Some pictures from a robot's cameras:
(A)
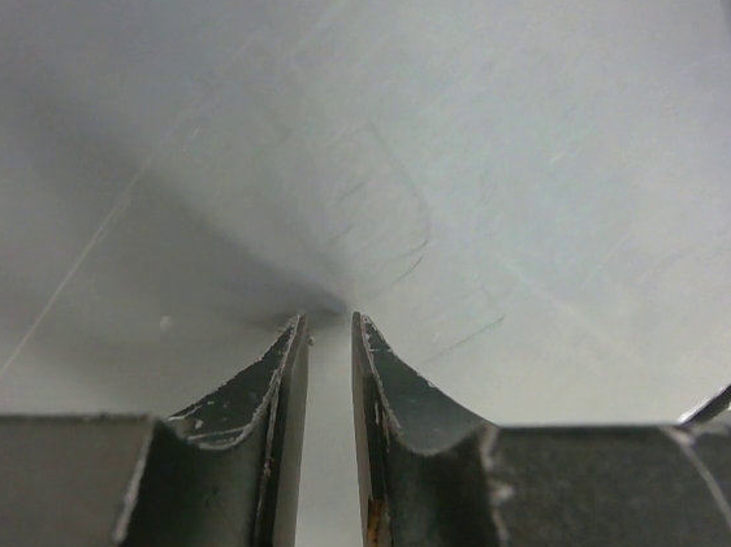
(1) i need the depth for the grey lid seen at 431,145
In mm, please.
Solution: 145
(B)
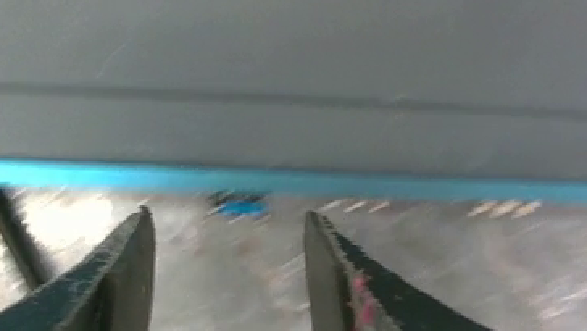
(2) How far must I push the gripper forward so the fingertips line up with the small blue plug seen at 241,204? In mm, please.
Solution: 6
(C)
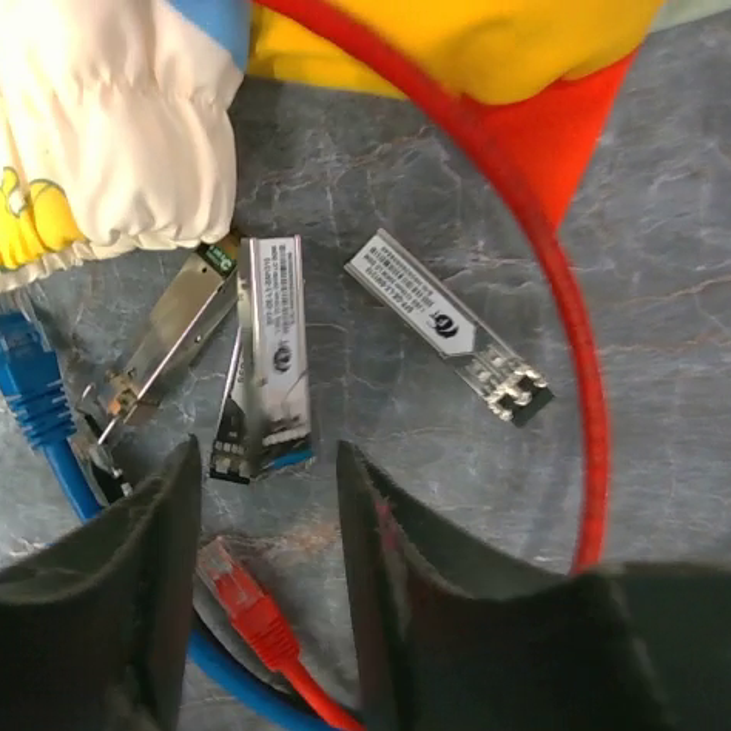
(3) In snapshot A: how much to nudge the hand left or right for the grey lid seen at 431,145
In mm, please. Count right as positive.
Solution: 29
